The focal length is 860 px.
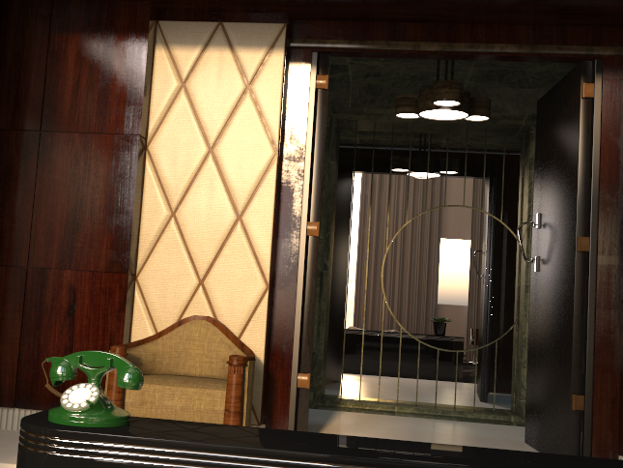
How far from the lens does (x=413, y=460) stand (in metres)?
1.44

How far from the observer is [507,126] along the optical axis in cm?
546

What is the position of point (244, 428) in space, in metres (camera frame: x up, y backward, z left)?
(-0.37, -1.65, 0.13)

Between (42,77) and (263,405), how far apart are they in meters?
1.76

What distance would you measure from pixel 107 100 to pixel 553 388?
94.7 inches

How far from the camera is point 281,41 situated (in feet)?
12.5

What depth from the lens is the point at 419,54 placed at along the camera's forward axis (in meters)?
3.90

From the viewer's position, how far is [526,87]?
5264 mm

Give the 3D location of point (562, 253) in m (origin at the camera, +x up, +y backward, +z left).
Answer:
(-0.09, -3.99, -1.14)

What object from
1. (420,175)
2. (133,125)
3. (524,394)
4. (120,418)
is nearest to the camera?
(120,418)

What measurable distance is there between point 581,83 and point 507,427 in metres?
2.13

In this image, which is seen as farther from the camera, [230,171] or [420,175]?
[420,175]

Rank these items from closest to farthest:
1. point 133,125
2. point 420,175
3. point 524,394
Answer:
point 133,125 < point 524,394 < point 420,175

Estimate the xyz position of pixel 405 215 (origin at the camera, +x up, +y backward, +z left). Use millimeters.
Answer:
(123, -5611, -607)

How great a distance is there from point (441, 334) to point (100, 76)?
2834 mm

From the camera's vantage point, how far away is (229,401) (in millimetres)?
3172

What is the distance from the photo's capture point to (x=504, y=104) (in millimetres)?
5297

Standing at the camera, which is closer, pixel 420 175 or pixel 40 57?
pixel 40 57

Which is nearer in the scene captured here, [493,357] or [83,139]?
[83,139]

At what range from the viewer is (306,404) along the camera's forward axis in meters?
3.83

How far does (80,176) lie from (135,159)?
0.85 feet

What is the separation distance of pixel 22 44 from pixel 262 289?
1.55 metres

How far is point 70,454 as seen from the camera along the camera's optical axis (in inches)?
57.9
